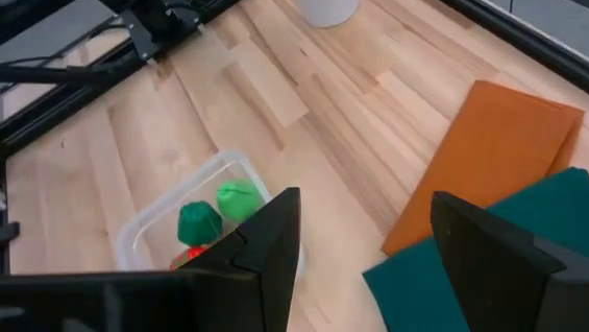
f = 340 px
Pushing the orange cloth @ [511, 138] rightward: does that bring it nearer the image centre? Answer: No
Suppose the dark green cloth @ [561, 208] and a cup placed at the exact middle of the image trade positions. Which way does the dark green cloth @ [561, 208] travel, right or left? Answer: Left
